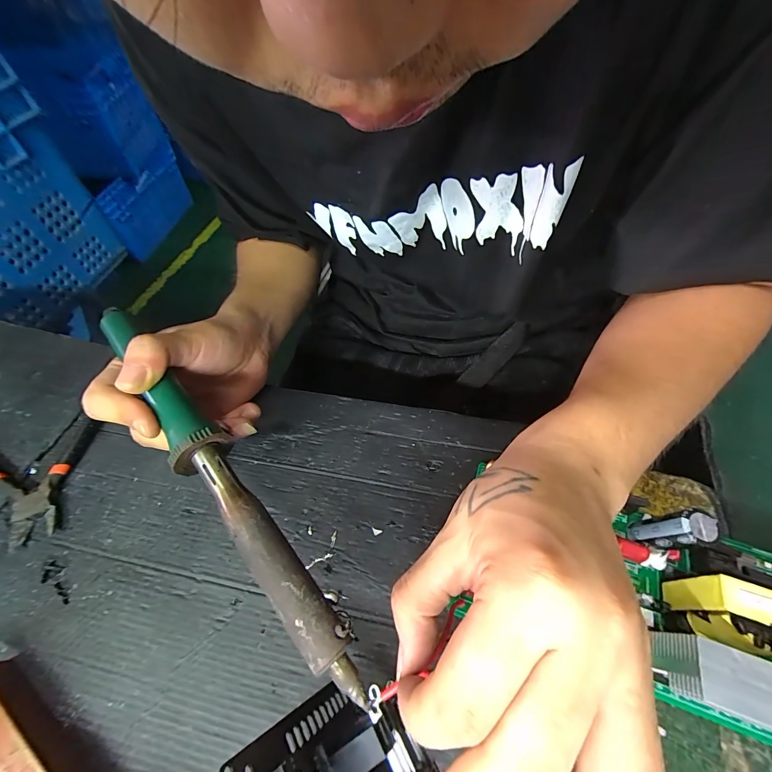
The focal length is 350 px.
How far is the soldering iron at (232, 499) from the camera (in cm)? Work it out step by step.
Opposite edges: (104, 311), (368, 699)
Real size across the line of sight: about 24.8 cm
Size in pixels = sqrt((368 - 104)^2 + (699 - 311)^2) = 469 px
Depth = focal length * real size / size in pixels = 350 * 24.8 / 469 = 18.5 cm
